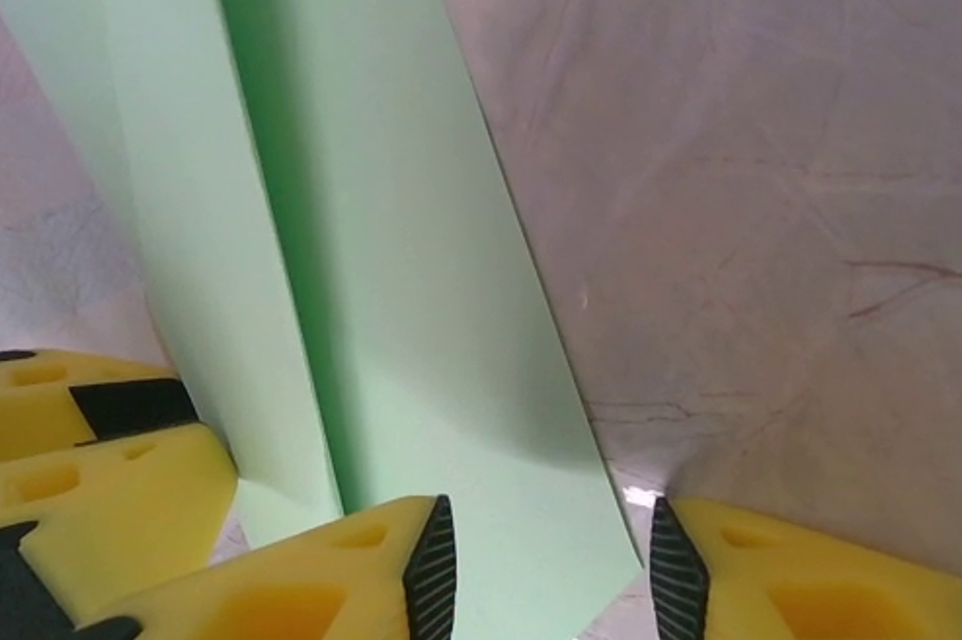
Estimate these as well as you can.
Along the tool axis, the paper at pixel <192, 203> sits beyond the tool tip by 0.05 meters.
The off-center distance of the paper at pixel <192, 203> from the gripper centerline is 0.06 meters to the left.
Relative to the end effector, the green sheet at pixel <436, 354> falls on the left.
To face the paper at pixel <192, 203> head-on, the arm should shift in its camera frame up.
